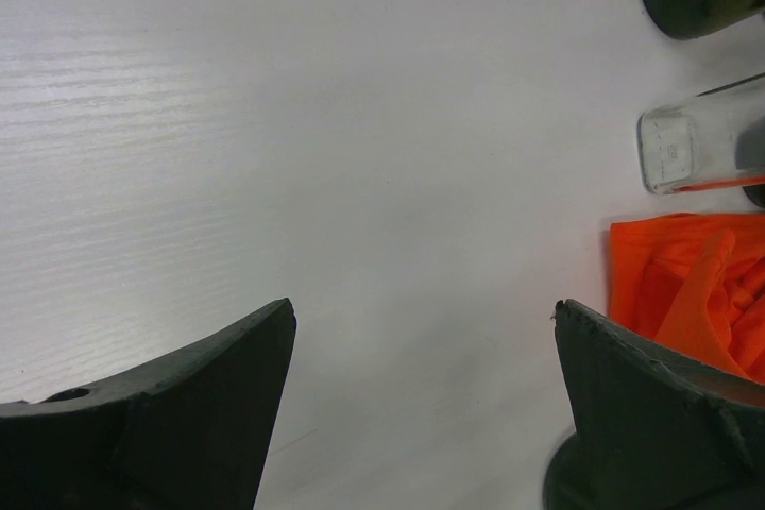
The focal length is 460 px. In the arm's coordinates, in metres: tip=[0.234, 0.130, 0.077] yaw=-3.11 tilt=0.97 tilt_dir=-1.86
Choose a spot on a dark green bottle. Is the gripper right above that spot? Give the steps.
Dark green bottle: at (682, 26)
Where the gripper would land: (359, 294)
Error right in the picture ≈ 0.199 m
Error up in the picture ≈ 0.162 m
Picture right, in the arm's axes = (cos(yaw), sin(yaw)) = (cos(-3.11), sin(-3.11)) = (-1.000, -0.032)
Picture up, in the arm's axes = (-sin(yaw), cos(yaw)) = (0.032, -1.000)
Move = error right · picture right + error up · picture up = 0.199 · (-1.000, -0.032) + 0.162 · (0.032, -1.000) = (-0.194, -0.168) m
Target = tip + move = (0.234, 0.130) + (-0.194, -0.168) = (0.040, -0.038) m
Distance to move = √((-0.194)² + (-0.168)²) = 0.257 m
Lined up (within 0.02 m)? 0.257 ≥ 0.02, so no
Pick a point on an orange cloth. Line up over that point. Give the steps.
Orange cloth: at (747, 289)
Where the gripper would land: (359, 294)
Error right in the picture ≈ 0.251 m
Error up in the picture ≈ -0.002 m
Picture right, in the arm's axes = (cos(yaw), sin(yaw)) = (cos(-3.11), sin(-3.11)) = (-1.000, -0.032)
Picture up, in the arm's axes = (-sin(yaw), cos(yaw)) = (0.032, -1.000)
Move = error right · picture right + error up · picture up = 0.251 · (-1.000, -0.032) + (-0.002) · (0.032, -1.000) = (-0.251, -0.006) m
Target = tip + move = (0.234, 0.130) + (-0.251, -0.006) = (-0.017, 0.124) m
Distance to move = √((-0.251)² + (-0.006)²) = 0.251 m
Lined up already (within 0.02 m)? 0.251 ≥ 0.02, so no
